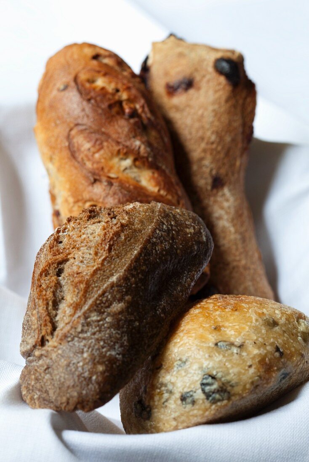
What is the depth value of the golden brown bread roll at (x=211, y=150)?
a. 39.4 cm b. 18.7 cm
a. 39.4 cm

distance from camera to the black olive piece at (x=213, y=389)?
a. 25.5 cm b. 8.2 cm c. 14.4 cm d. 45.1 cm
a. 25.5 cm

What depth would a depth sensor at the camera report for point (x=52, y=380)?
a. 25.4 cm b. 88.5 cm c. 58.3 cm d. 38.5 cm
a. 25.4 cm

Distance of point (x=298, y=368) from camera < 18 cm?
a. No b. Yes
a. No

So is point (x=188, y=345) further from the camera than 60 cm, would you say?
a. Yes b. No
b. No

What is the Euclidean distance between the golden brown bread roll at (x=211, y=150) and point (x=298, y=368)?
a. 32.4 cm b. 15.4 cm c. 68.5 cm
b. 15.4 cm

